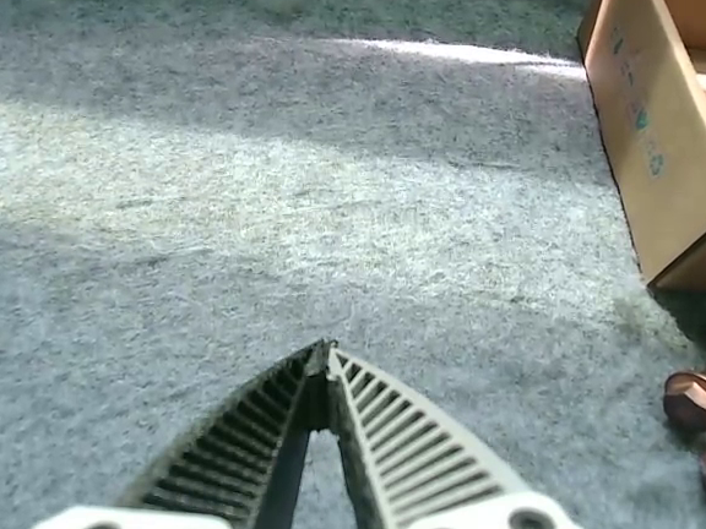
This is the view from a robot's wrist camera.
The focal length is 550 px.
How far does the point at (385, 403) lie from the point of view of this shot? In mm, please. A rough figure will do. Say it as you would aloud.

one hundred nine millimetres

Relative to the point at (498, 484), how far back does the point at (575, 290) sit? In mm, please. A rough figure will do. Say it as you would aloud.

one hundred seventeen millimetres

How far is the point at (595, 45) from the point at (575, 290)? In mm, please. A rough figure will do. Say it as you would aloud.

one hundred twenty-nine millimetres

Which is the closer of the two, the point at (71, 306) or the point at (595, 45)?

the point at (71, 306)

